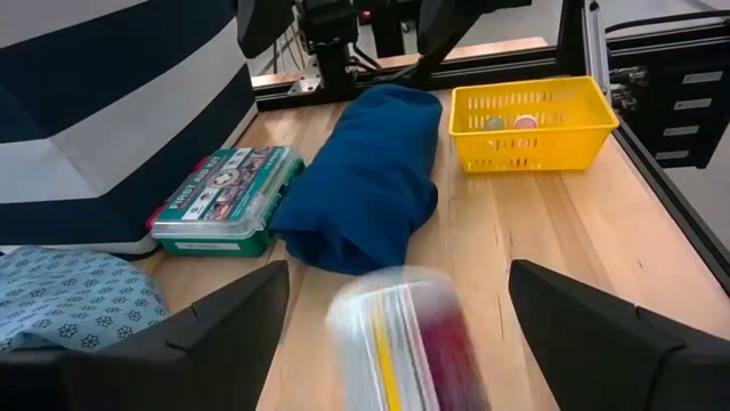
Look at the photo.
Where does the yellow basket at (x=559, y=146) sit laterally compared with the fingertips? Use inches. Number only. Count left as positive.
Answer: -6.8
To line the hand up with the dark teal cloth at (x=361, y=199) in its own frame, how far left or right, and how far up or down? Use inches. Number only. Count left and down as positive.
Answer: (0.7, 1.6)
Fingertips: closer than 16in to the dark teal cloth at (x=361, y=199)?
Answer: yep
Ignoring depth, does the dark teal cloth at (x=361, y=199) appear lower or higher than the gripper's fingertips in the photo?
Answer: higher
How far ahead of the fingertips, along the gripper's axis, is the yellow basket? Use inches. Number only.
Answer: 10.1
